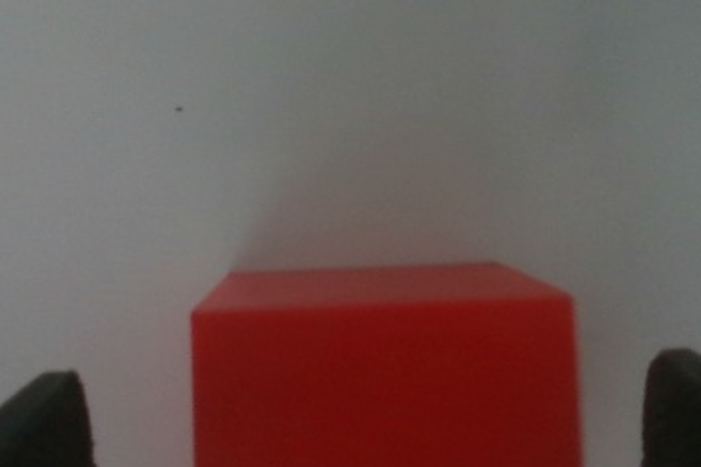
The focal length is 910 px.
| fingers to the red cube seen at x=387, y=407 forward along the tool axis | 0.027m |
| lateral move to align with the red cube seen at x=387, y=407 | 0.003m to the right |
